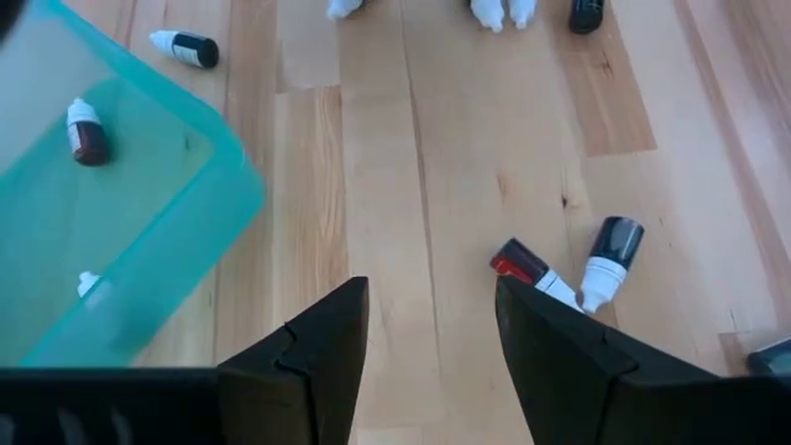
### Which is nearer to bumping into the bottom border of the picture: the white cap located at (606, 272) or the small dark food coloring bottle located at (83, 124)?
the white cap

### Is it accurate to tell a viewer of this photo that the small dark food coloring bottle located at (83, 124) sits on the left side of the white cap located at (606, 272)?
yes

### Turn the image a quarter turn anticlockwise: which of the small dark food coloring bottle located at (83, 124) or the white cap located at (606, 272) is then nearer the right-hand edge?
the white cap

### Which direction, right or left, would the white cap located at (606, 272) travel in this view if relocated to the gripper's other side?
left

